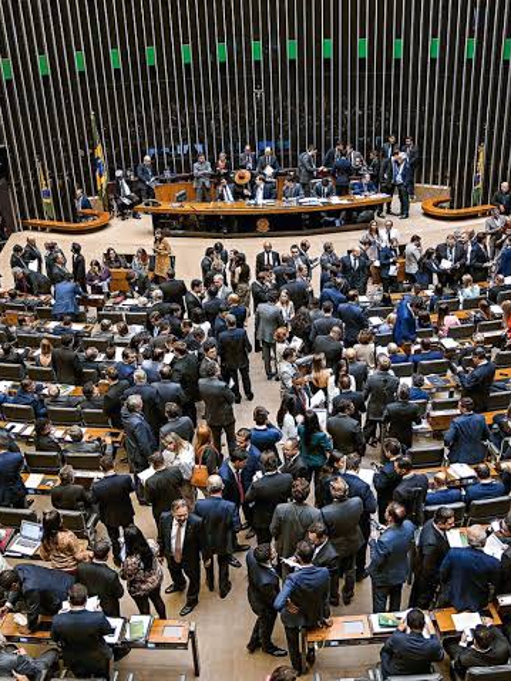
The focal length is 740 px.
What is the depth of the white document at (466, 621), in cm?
589.1
